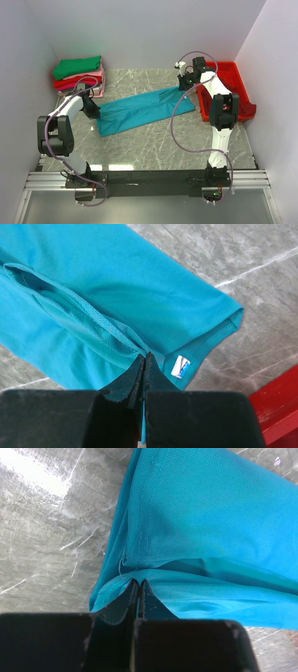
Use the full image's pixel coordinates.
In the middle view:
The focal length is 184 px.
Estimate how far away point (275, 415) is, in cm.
15.8
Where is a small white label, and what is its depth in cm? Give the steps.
Location: (181, 366)
Endpoints: (175, 377), (184, 358)
Span in the image = √((184 - 175)² + (377 - 358)²) = 21 px
Actual span ≈ 2.6 cm
Distance from the camera = focal length · actual span / span in the image = 184 · 2.6 / 21 = 22.8 cm
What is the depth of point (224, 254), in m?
0.20
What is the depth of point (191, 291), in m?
0.21
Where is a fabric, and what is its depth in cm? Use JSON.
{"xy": [116, 284], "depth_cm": 21.5}
